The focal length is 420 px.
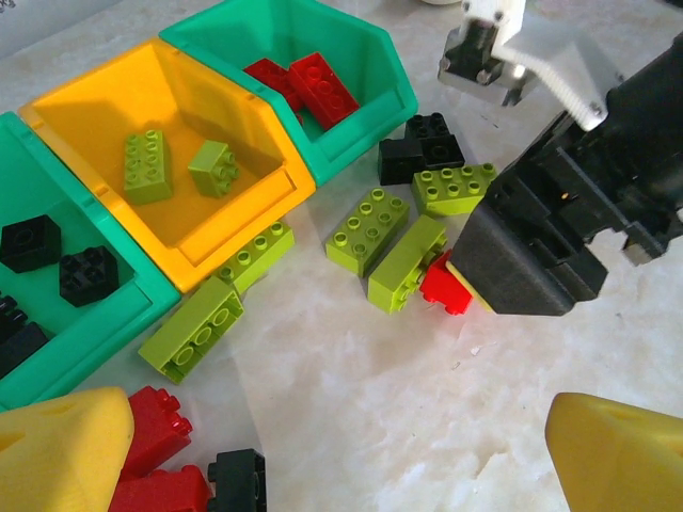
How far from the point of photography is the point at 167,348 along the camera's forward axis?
24.3 cm

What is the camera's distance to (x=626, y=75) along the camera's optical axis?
1.343 feet

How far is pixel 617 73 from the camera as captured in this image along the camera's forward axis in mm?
182

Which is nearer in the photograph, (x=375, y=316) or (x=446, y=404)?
(x=446, y=404)

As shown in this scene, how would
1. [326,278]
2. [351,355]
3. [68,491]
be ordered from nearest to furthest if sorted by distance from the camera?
1. [68,491]
2. [351,355]
3. [326,278]

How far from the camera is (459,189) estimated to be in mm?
310

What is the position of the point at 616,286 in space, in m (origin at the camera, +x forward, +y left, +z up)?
(0.286, -0.194, -0.019)

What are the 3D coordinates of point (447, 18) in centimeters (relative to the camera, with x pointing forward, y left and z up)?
(47.7, -13.0, 27.6)

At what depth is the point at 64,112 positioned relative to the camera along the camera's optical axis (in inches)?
12.16

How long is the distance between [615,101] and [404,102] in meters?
0.200

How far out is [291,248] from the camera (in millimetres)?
316

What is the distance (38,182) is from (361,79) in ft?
0.903

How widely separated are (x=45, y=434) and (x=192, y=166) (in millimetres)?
271

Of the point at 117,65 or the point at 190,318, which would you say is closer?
the point at 190,318

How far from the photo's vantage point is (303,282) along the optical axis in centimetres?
30.0

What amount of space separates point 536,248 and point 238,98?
0.216 metres

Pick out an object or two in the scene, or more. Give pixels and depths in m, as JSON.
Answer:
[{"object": "black brick", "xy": [237, 481], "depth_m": 0.204}]

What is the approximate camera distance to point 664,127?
0.148 meters
